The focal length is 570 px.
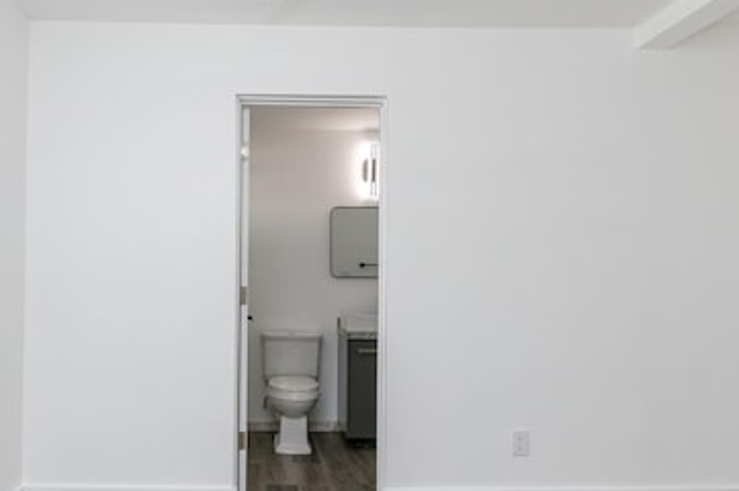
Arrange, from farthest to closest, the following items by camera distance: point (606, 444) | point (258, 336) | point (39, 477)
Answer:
point (258, 336) > point (606, 444) > point (39, 477)

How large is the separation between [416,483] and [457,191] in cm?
138

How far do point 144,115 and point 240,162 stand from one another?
0.49 m

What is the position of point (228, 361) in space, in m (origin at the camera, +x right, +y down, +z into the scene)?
(-0.66, 0.54, 2.57)

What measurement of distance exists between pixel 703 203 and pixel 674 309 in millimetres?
516

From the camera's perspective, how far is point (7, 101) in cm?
227

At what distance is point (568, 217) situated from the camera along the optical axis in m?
2.87

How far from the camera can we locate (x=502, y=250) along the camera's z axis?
281cm

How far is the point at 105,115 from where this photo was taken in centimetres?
255

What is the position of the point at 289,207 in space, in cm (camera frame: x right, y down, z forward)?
(-63, -28, 438)

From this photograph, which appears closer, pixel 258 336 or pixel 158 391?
pixel 158 391

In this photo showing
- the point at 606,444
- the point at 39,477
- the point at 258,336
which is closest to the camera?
the point at 39,477

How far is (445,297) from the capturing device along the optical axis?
109 inches

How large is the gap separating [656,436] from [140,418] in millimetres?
2402

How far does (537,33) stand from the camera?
290 centimetres

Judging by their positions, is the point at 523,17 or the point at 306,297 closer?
the point at 523,17

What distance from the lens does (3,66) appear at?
223 centimetres

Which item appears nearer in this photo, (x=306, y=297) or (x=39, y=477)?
(x=39, y=477)

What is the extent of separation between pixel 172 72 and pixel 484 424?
2.19 meters

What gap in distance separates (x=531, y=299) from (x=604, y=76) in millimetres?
1105

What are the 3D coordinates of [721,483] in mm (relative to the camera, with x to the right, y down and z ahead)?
(1616, 1124, 2890)

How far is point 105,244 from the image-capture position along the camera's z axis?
251 centimetres

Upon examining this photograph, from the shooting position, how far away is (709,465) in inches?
114
